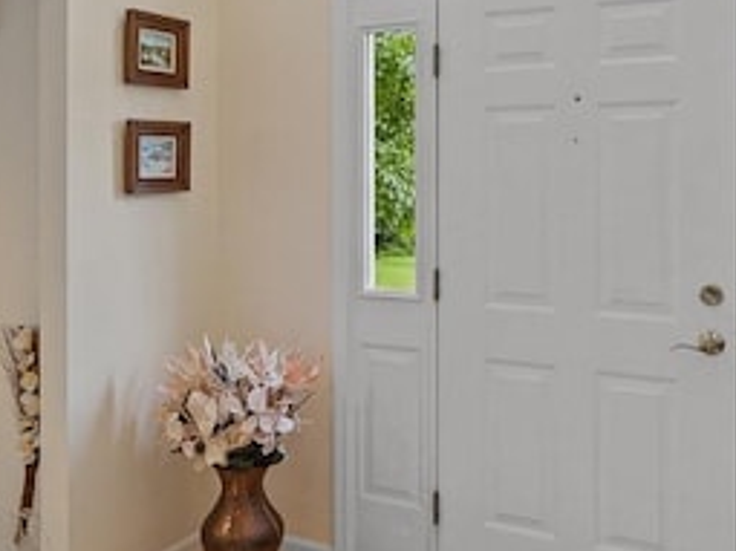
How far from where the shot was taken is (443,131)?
290 cm

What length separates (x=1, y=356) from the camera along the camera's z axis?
3.21m

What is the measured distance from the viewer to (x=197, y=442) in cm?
288

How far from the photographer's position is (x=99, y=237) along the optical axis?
282 cm

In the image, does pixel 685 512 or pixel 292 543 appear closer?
pixel 685 512

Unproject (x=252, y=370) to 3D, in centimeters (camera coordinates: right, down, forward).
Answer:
(-38, 30, 288)

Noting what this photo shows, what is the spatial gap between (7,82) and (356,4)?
4.26 feet

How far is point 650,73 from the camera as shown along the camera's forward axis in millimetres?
2560

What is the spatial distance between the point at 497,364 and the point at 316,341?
676 millimetres

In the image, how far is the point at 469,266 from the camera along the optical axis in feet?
9.54

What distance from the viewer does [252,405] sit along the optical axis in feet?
9.29

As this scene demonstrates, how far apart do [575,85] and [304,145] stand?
0.99 m

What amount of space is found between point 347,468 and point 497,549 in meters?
0.58

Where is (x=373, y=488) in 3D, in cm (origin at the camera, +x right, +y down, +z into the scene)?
(2, 74, 316)

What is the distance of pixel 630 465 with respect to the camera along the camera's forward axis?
2710 millimetres

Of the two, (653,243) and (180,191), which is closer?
(653,243)

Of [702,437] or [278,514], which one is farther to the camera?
[278,514]

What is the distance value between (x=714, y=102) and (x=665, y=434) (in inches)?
38.5

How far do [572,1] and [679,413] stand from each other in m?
1.27

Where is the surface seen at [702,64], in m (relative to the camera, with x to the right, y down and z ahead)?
(0.95, -0.61, 2.49)

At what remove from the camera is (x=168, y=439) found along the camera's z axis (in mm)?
2999
